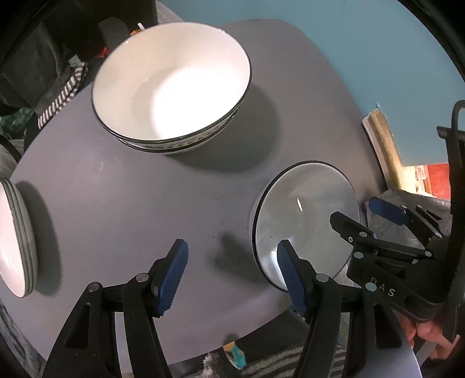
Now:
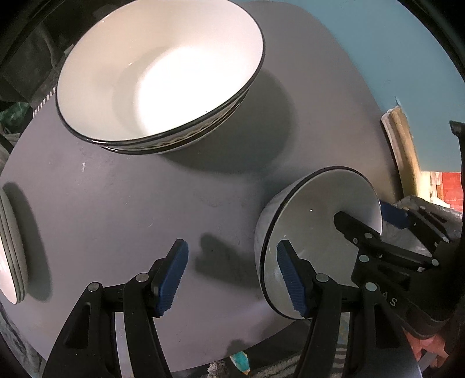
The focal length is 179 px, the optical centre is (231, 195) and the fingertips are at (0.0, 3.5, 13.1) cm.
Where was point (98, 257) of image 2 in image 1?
[110, 251]
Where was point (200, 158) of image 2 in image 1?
[203, 160]
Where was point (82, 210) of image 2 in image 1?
[99, 205]
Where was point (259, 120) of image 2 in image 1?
[251, 128]
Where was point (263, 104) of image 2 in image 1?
[254, 115]
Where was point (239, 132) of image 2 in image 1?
[234, 138]
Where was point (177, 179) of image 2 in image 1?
[184, 177]
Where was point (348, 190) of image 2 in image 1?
[325, 183]
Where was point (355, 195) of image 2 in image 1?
[332, 187]
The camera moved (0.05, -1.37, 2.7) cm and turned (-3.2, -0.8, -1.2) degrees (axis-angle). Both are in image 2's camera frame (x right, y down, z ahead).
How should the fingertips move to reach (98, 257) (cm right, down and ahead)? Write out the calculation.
Match in image 1: (110, 251)
Lens distortion: too large to triangulate
Depth by eye ~ 12.2 cm
Right of the camera ~ -12.1 cm
Down from the camera ~ 5.6 cm
From the fingertips = (right, down, depth) - fingertips = (-12.1, 5.6, 12.2) - (0.0, 3.5, 13.1) = (-12.1, 2.1, -0.9) cm
Between the fingers? no
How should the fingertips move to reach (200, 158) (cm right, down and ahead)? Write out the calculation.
Match in image 1: (203, 160)
Lens distortion: small
With the camera's turn undone = (203, 160) rotated by (3.2, 0.8, 1.2) degrees = (206, 149)
Parallax in y = 149 - 158 = -9 px, too small to triangulate
Depth by eye ~ 13.4 cm
Right of the camera = (x - centre x) * depth / focal length = (200 - 231) * 13.4 / 179 = -2.3 cm
Down from the camera = (y - centre y) * depth / focal length = (158 - 195) * 13.4 / 179 = -2.8 cm
From the fingertips = (right, down, depth) - fingertips = (-2.3, -2.8, 13.4) - (0.0, 3.5, 13.1) = (-2.3, -6.3, 0.3) cm
Between the fingers? no
